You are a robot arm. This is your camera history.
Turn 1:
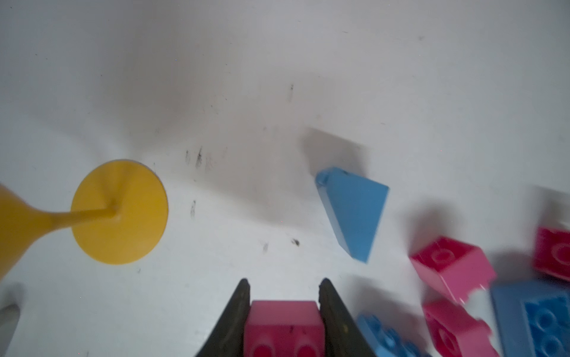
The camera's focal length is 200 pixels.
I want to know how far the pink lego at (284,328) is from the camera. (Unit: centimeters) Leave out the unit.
7.5
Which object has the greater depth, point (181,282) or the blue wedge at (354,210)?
point (181,282)
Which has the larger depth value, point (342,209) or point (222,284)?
point (222,284)
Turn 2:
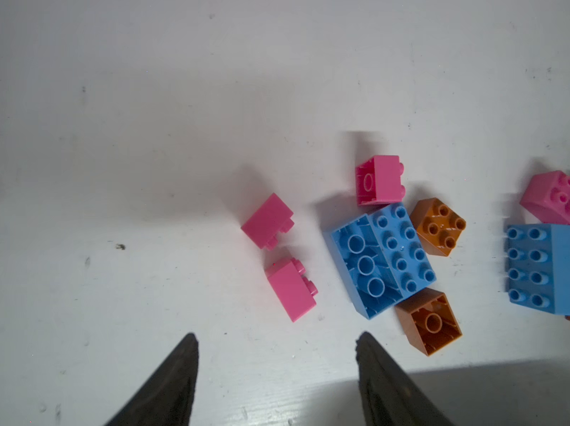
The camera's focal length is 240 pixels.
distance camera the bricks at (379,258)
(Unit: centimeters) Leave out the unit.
18.2
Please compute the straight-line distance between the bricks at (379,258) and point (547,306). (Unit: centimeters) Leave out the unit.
13.1
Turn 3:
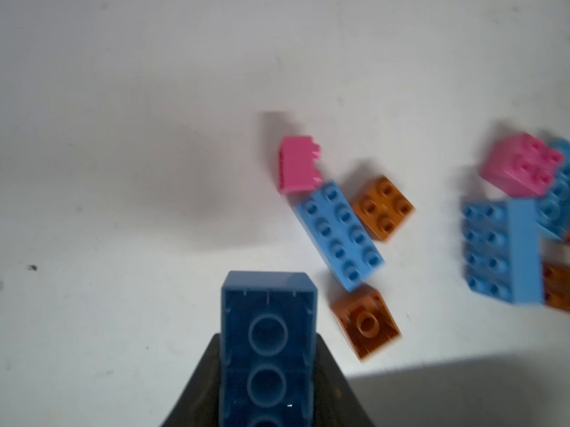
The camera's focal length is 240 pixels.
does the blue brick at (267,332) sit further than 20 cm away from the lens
Nope
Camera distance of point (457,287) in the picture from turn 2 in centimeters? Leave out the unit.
20.8
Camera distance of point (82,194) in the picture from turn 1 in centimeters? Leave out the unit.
15.5
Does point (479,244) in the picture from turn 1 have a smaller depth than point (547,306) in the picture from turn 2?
Yep
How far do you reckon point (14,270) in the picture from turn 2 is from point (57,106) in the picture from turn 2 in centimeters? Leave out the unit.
11.3
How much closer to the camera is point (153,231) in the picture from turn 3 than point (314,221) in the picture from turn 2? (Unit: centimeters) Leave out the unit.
2.8
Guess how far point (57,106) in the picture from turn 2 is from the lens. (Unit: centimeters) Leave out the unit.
17.2
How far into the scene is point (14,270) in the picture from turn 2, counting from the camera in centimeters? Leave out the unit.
16.1
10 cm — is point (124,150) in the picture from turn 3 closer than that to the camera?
Nope
